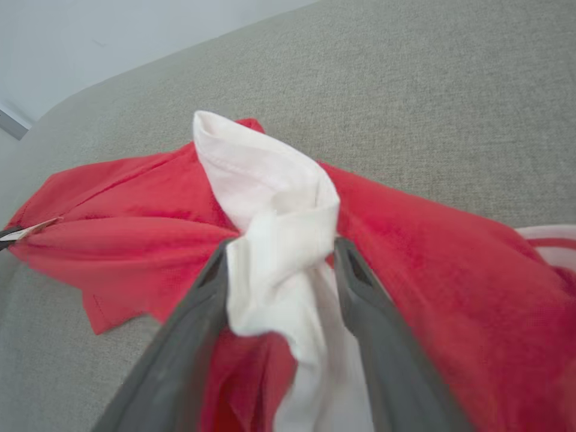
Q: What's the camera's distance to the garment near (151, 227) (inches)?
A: Approximately 6.4 inches.
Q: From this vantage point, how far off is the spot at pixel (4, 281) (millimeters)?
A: Close to 252 millimeters.
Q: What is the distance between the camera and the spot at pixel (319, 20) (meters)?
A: Maybe 0.259 meters.
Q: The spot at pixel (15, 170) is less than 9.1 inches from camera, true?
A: no
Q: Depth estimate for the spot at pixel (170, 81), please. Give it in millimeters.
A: Roughly 307 millimeters.
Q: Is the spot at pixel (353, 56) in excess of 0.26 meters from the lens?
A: no
